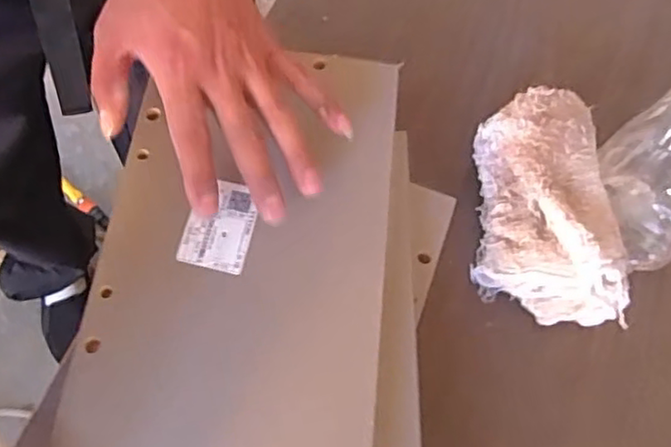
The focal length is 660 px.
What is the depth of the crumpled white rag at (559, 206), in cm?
43.1
